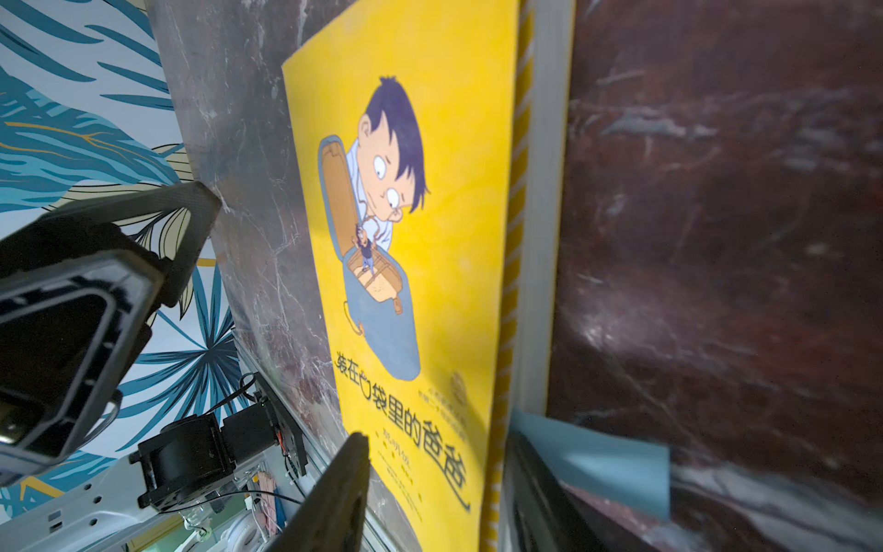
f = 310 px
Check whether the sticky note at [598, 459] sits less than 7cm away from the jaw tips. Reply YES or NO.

YES

